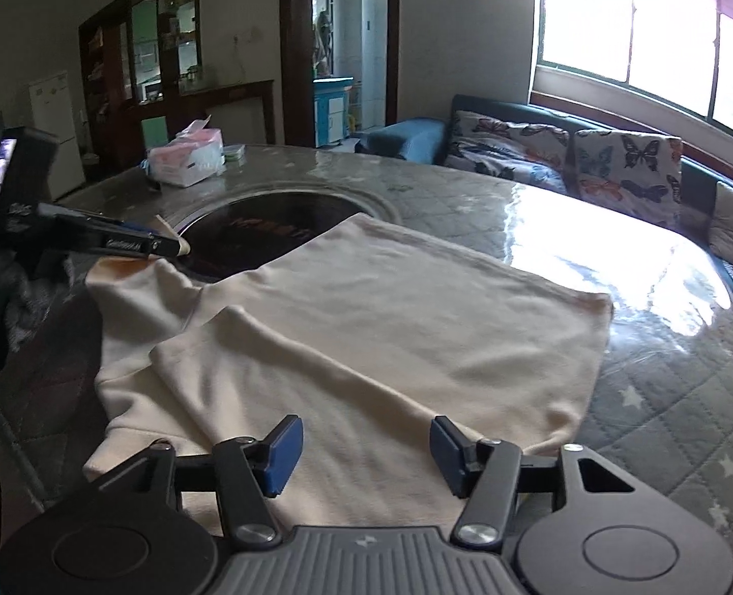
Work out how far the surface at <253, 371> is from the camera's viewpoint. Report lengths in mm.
227mm
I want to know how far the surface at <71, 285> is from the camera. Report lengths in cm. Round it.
33cm
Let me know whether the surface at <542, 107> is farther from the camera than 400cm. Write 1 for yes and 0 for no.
0
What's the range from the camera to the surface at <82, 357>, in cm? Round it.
24cm
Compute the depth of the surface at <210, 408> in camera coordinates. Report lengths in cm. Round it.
20cm
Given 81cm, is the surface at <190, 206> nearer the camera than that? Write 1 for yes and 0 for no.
1
